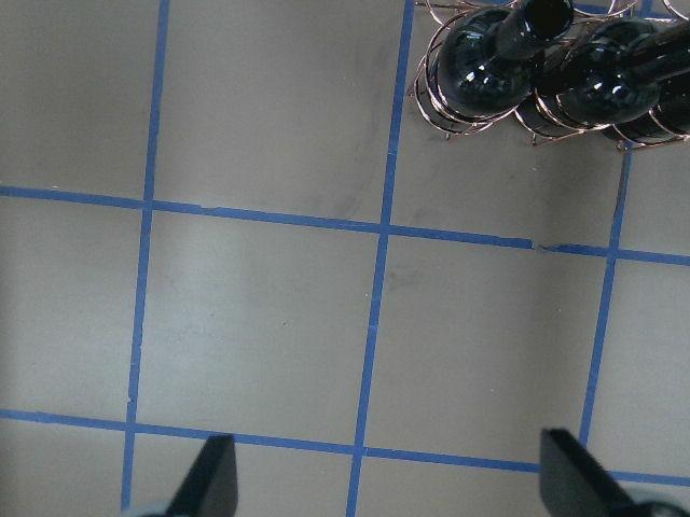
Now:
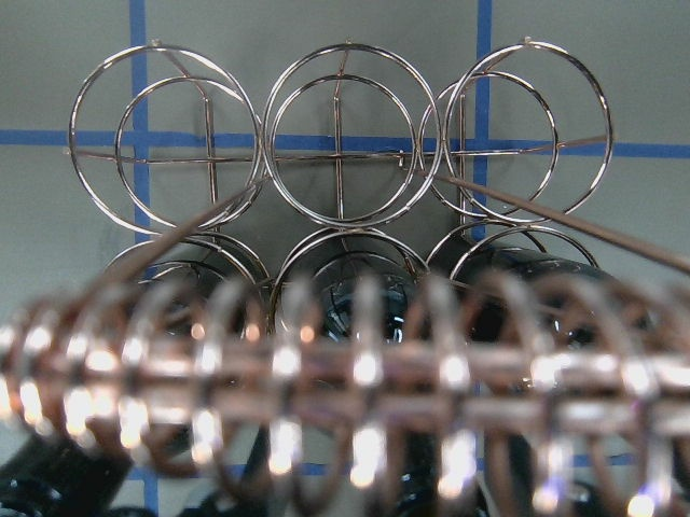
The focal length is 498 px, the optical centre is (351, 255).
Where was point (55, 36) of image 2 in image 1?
out of view
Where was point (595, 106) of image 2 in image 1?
out of view
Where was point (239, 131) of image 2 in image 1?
out of view
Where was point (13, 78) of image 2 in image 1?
out of view
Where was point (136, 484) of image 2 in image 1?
[374, 236]
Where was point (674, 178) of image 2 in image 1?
out of view
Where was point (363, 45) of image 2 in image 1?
out of view
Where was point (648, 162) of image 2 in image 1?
out of view
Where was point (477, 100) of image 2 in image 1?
out of view
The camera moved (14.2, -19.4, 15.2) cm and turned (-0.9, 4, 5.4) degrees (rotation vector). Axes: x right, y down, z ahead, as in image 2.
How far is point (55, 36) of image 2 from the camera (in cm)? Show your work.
Match in image 1: out of view, so can't triangulate
Depth by eye ≈ 32.5 cm
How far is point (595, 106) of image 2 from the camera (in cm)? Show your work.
Match in image 1: out of view, so can't triangulate
Depth by eye ≈ 35.4 cm
